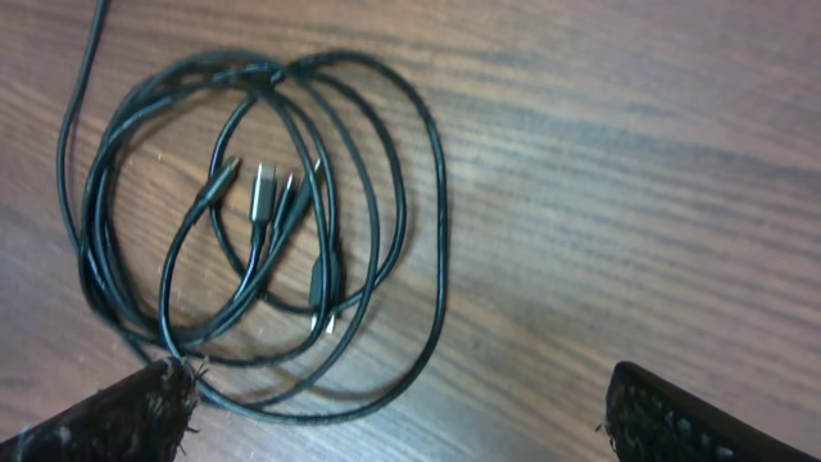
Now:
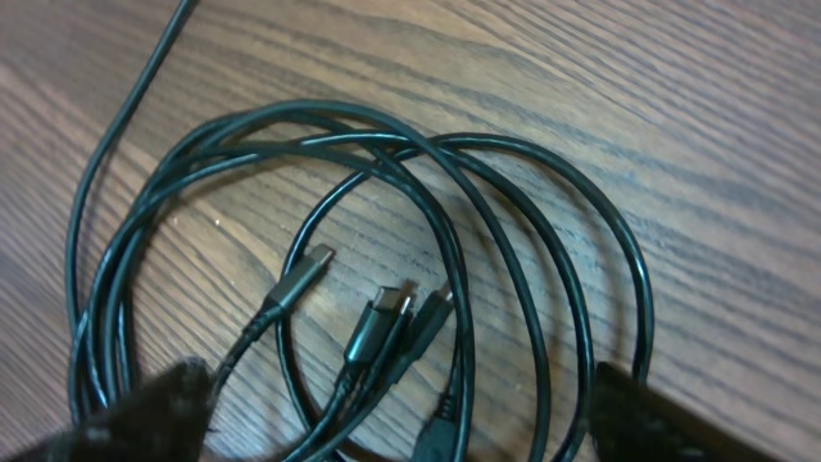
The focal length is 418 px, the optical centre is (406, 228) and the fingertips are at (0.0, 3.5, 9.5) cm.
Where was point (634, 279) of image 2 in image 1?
[427, 129]
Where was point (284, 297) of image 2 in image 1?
[208, 192]
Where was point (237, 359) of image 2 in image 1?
[185, 236]
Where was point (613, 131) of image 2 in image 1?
[416, 32]
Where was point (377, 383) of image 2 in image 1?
[279, 237]
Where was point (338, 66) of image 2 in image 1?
[220, 27]
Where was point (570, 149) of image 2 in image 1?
[386, 52]
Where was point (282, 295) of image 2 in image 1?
[207, 191]
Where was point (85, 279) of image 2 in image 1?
[76, 216]
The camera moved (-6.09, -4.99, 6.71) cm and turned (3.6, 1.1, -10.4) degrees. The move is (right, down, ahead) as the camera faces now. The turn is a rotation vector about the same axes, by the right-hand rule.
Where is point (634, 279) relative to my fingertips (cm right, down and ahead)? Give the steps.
Same point in image 1: (427, 129)
Lens distortion: small
Corrected for the turn = (427, 129) rotated by (-3.6, -1.1, 10.4) degrees = (434, 161)
Parallax in x = 434 - 634 = -200 px
Pixels from centre = 434 - 406 = 28 px
Depth = (focal length · move right - pixels from centre · move ahead) / parallax = (418 · (-6.09) - 28 · 6.71) / (-200) = (-2545.62 - 187.88) / (-200) = -2733.5 / (-200) = 13.7 cm
Right of the camera = (x - centre x) · depth / focal length = (634 - 406) · 13.7 / 418 = 7.5 cm
Down from the camera = (y - centre y) · depth / focal length = (279 - 228) · 13.7 / 418 = 1.7 cm
Offset = (right, down, depth) - fingertips = (7.5, 1.7, 13.7) - (0.0, 3.5, 9.5) = (7.5, -1.8, 4.2) cm
Between the fingers? no
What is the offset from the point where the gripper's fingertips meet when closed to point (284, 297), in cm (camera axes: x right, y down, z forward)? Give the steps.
Same point in image 1: (208, 192)
Lens distortion: small
Corrected for the turn = (208, 192) rotated by (-3.6, -1.1, 10.4) degrees = (207, 182)
Parallax in y = 182 - 297 = -115 px
Pixels from centre = 182 - 228 = -46 px
Depth = (focal length · move down - pixels from centre · move ahead) / parallax = (418 · (-4.99) - (-46) · 6.71) / (-115) = (-2085.82 - (-308.66)) / (-115) = -1777.16 / (-115) = 15.5 cm
Right of the camera = (x - centre x) · depth / focal length = (284 - 406) · 15.5 / 418 = -4.5 cm
Down from the camera = (y - centre y) · depth / focal length = (297 - 228) · 15.5 / 418 = 2.6 cm
Offset = (right, down, depth) - fingertips = (-4.5, 2.6, 15.5) - (0.0, 3.5, 9.5) = (-4.5, -0.9, 6.0) cm
Between the fingers? no
